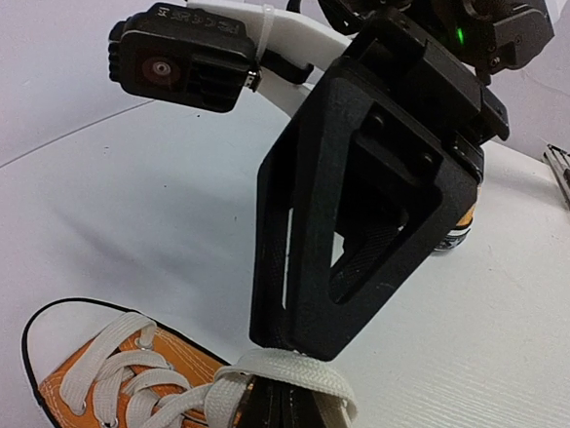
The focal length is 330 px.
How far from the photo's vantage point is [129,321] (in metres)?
0.131

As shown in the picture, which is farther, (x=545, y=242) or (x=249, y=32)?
(x=545, y=242)

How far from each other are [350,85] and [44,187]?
0.356m

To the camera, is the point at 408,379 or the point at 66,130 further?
the point at 66,130

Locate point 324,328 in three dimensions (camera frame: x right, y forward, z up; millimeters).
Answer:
(10, 76, -27)

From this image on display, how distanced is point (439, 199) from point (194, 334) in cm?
16.2

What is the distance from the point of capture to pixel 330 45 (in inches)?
4.59

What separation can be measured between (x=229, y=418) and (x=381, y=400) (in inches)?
4.77

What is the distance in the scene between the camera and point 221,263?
243 millimetres

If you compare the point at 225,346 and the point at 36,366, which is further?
the point at 225,346

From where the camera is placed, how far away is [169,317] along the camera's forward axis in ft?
0.651

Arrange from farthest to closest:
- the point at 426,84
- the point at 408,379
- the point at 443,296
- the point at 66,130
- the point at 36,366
1. the point at 66,130
2. the point at 443,296
3. the point at 408,379
4. the point at 36,366
5. the point at 426,84

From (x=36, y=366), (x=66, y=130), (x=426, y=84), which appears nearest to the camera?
(x=426, y=84)

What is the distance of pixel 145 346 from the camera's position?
13.3cm

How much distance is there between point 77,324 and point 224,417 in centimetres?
10.5

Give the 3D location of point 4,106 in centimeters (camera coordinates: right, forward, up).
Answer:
(-40.3, 34.1, 15.3)

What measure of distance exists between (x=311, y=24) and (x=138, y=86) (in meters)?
0.070

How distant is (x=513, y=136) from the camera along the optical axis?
0.557m

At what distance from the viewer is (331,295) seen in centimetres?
8.6

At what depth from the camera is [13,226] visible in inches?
9.65

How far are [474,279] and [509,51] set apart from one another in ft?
0.605

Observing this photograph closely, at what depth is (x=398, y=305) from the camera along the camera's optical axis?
22.4 centimetres

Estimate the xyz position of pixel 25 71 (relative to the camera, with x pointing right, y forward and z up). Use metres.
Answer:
(-0.377, 0.350, 0.206)
